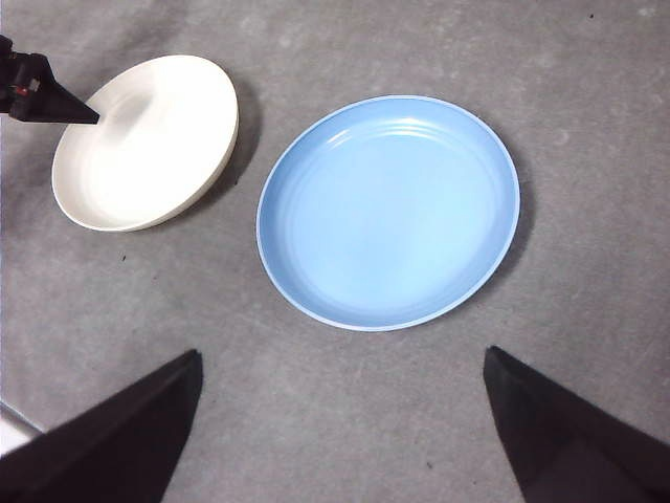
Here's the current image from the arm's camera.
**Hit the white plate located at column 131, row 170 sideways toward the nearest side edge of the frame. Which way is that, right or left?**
left

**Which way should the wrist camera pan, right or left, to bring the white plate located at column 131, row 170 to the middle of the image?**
left

